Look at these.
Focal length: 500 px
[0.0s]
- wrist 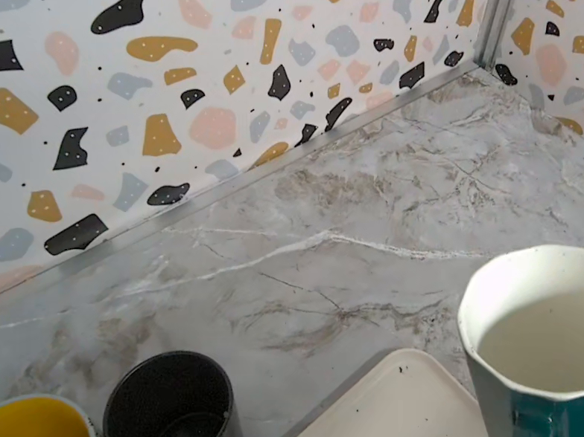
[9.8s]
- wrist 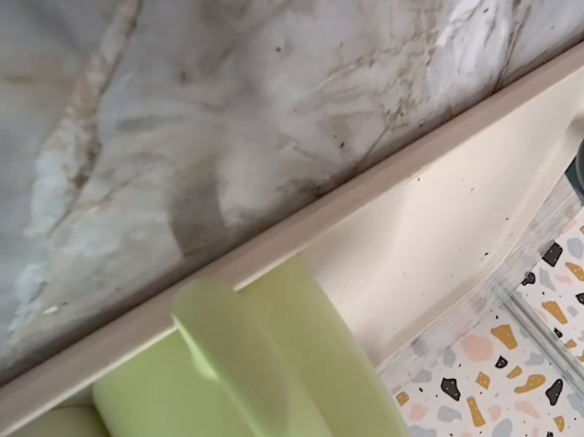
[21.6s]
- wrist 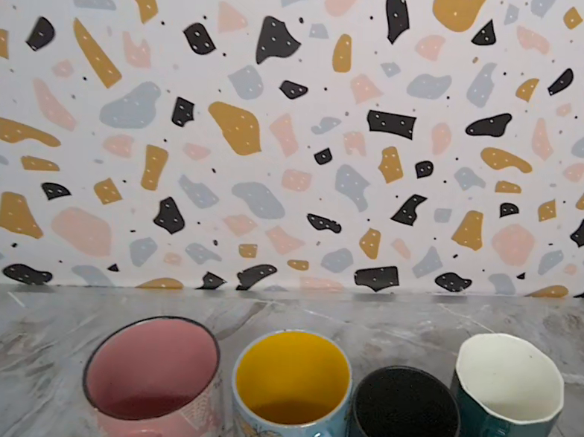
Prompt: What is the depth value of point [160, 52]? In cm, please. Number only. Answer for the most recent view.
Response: 50.3

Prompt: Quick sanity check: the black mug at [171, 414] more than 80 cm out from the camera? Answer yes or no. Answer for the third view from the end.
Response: No.

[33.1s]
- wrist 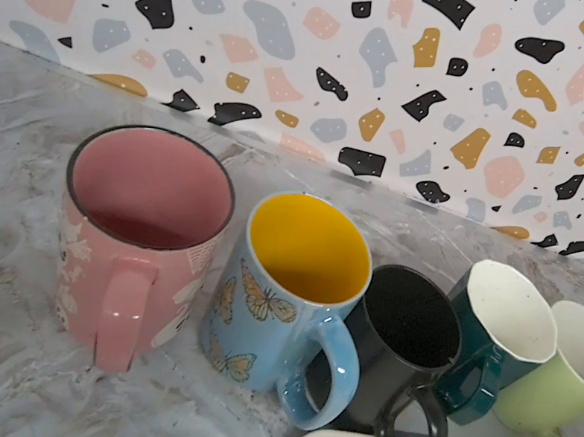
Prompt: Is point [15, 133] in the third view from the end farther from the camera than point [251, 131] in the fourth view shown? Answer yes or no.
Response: No.

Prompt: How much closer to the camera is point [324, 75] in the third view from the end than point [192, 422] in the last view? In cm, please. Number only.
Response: 21.6

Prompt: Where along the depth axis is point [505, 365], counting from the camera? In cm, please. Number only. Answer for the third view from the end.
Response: 88.8

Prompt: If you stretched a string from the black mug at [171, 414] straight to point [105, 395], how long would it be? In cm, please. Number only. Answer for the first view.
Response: 8.1

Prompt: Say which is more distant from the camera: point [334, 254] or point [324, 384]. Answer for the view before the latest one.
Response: point [334, 254]

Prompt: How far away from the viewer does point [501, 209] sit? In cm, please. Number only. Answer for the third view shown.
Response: 57.1

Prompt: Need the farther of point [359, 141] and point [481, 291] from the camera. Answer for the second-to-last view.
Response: point [481, 291]

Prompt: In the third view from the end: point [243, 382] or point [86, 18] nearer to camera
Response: point [86, 18]

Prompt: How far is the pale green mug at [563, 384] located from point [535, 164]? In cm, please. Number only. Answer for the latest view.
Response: 29.2

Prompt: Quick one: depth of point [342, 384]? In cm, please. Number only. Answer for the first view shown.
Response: 46.4

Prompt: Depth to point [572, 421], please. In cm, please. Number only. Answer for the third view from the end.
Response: 83.4

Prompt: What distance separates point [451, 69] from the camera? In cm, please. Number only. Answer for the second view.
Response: 16.6

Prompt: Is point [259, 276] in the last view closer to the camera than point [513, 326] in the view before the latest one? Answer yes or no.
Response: Yes.

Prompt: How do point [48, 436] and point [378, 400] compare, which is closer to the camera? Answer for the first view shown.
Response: point [48, 436]

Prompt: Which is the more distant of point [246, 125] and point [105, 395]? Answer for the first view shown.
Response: point [246, 125]

